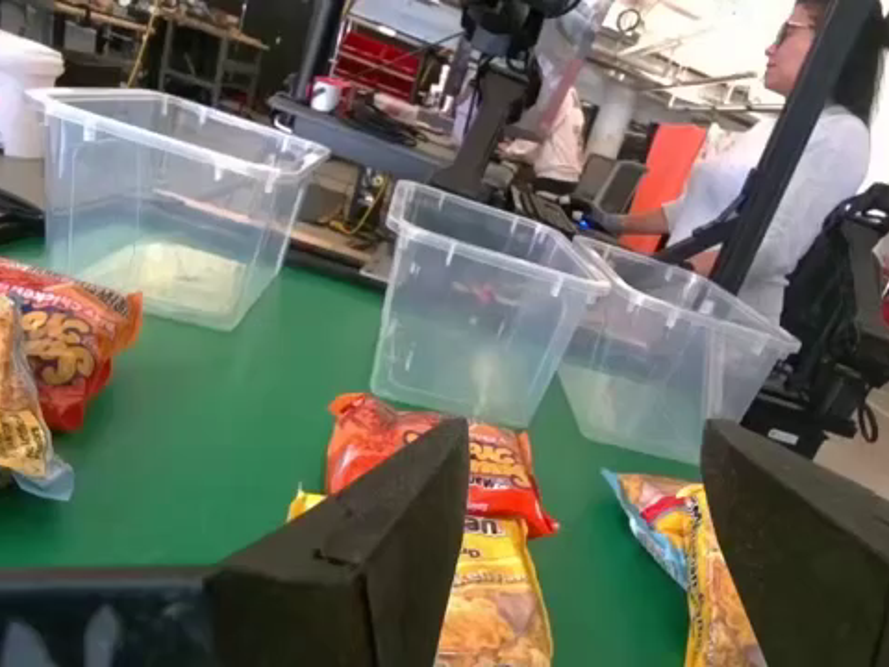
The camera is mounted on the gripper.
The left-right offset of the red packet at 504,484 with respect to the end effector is 28 mm to the left.
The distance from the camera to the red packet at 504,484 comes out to 363 mm.
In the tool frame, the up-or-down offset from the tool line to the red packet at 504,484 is 151 mm down.
